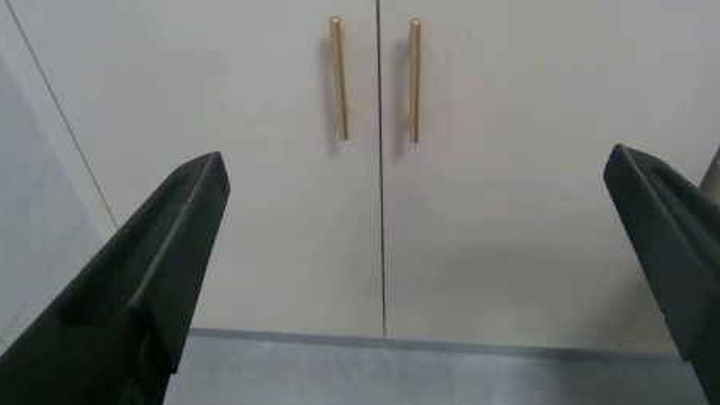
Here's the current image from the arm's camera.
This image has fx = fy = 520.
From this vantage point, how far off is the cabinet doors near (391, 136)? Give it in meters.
0.609 meters
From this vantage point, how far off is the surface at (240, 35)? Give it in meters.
0.539 meters
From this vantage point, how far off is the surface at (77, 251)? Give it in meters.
0.740 meters
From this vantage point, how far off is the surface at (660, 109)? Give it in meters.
0.547 meters
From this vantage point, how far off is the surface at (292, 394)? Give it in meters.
0.943 meters
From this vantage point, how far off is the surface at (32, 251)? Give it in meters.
0.661 meters
